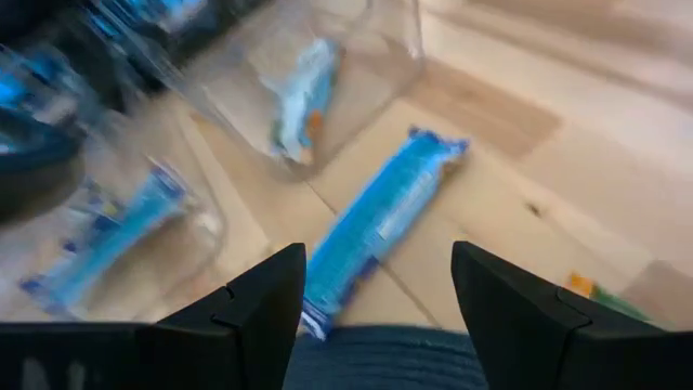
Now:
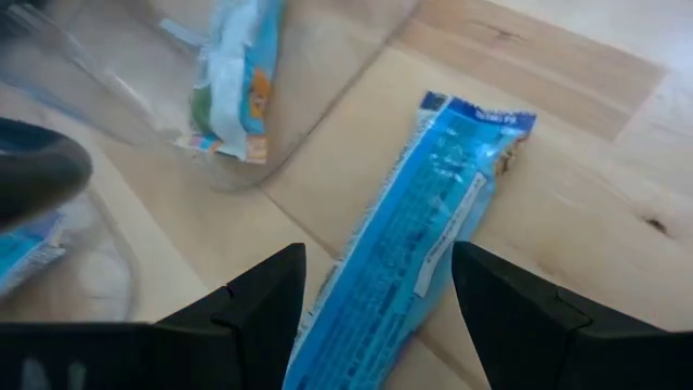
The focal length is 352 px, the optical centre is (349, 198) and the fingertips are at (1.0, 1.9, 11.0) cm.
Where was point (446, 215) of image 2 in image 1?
[404, 193]
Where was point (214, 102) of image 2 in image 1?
[284, 127]
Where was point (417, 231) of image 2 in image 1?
[385, 199]
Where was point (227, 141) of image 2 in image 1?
[290, 150]
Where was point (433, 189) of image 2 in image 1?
[399, 179]
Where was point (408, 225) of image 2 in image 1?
[382, 198]
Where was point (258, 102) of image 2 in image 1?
[311, 129]
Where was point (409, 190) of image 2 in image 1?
[386, 179]
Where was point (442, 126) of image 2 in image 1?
[414, 146]
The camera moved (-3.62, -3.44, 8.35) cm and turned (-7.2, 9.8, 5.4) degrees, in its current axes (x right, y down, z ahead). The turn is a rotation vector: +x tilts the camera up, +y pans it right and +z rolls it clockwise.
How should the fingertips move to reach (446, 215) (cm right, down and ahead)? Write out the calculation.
Same point in image 1: (404, 193)
Lens distortion: small
With the camera's turn undone = (404, 193) rotated by (7.2, -9.8, -5.4) degrees = (341, 146)
Disparity in x = 341 - 446 = -105 px
Pixels from centre = 341 - 349 = -8 px
Depth = (focal length · move right - pixels from centre · move ahead) / disparity = (352 · (-3.62) - (-8) · 8.35) / (-105) = (-1274.24 - (-66.8)) / (-105) = -1207.44 / (-105) = 11.5 cm
Right of the camera = (x - centre x) · depth / focal length = (446 - 349) · 11.5 / 352 = 3.2 cm
Down from the camera = (y - centre y) · depth / focal length = (215 - 198) · 11.5 / 352 = 0.6 cm
Offset = (right, down, depth) - fingertips = (3.2, 0.6, 11.5) - (1.0, 1.9, 11.0) = (2.2, -1.3, 0.5) cm
Between the fingers? maybe
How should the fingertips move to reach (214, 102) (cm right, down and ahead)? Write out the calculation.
Same point in image 1: (284, 127)
Lens distortion: small
With the camera's turn undone = (284, 127) rotated by (7.2, -9.8, -5.4) degrees = (206, 85)
Disparity in y = 85 - 102 = -17 px
Pixels from centre = 85 - 198 = -113 px
Depth = (focal length · move down - pixels from centre · move ahead) / disparity = (352 · (-3.44) - (-113) · 8.35) / (-17) = (-1210.88 - (-943.55)) / (-17) = -267.33 / (-17) = 15.7 cm
Right of the camera = (x - centre x) · depth / focal length = (214 - 349) · 15.7 / 352 = -6.0 cm
Down from the camera = (y - centre y) · depth / focal length = (102 - 198) · 15.7 / 352 = -4.3 cm
Offset = (right, down, depth) - fingertips = (-6.0, -4.3, 15.7) - (1.0, 1.9, 11.0) = (-7.0, -6.2, 4.7) cm
Between the fingers? no
